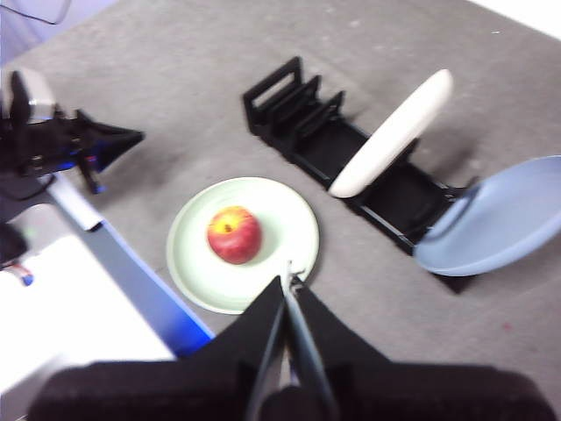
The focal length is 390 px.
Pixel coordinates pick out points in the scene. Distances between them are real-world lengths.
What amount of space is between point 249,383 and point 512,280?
538mm

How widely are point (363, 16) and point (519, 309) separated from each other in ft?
1.976

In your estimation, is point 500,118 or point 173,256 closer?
point 173,256

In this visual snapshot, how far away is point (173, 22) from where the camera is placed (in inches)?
31.55

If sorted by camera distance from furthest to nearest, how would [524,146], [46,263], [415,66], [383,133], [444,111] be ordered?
[415,66], [444,111], [524,146], [46,263], [383,133]

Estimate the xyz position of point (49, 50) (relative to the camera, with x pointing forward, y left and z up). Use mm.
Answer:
(772, 463, 310)

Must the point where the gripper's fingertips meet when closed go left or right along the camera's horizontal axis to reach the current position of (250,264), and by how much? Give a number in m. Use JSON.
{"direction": "left", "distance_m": 0.050}

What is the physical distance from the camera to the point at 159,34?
2.571 feet

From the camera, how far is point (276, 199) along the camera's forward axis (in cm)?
57.4

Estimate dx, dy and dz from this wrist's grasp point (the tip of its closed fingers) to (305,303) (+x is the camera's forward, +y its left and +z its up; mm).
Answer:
(-28, -5, 0)

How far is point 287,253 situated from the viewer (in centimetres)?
53.7

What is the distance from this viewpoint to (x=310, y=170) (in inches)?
23.36

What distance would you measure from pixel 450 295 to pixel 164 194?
0.428 meters

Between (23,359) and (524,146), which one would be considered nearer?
(23,359)

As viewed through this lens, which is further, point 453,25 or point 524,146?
point 453,25

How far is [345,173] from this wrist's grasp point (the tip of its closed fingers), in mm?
321

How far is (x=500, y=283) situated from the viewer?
51.1 centimetres

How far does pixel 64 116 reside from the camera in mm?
481

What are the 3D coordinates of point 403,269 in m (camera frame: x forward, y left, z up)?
(0.526, -0.154, -0.080)

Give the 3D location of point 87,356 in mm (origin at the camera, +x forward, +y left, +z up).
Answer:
(481, 243, -179)

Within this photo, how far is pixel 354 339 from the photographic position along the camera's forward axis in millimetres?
89

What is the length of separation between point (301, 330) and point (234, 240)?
1.312 feet

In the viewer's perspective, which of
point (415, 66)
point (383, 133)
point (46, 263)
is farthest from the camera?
point (415, 66)

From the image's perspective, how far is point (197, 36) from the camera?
77.9 cm

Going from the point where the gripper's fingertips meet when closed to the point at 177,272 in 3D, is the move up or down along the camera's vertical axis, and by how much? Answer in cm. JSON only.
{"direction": "down", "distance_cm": 5.6}

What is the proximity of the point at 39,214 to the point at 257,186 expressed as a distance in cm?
32.2

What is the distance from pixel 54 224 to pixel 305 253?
0.366 meters
